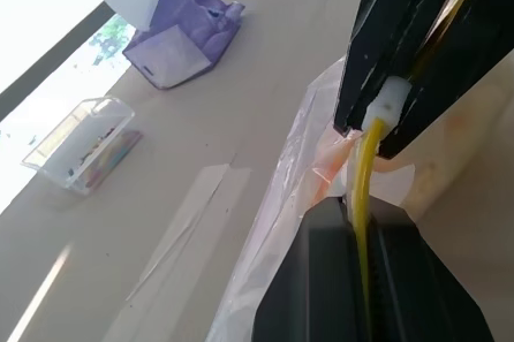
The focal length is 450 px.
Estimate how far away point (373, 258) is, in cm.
7.2
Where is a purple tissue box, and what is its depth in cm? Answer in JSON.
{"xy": [194, 27], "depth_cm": 46.0}
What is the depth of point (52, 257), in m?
0.39
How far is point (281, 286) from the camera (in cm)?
7.0
